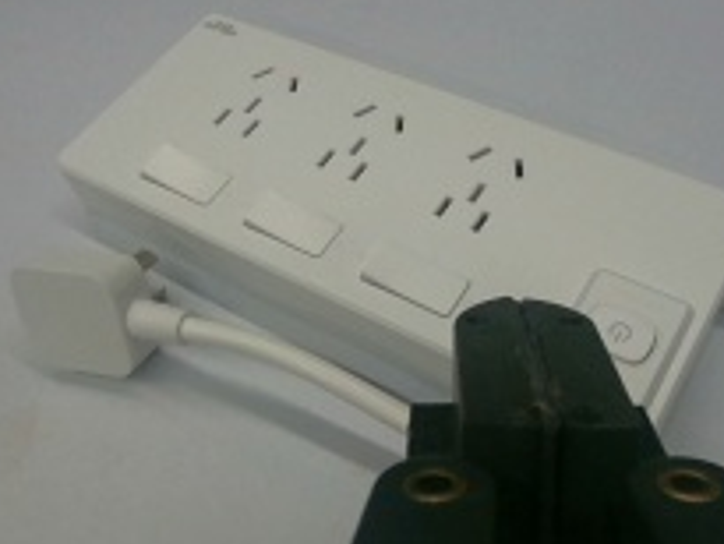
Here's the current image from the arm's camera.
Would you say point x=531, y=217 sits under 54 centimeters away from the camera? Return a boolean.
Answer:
True
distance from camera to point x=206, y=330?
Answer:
22.2 centimeters
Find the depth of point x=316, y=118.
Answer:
26.3 centimeters
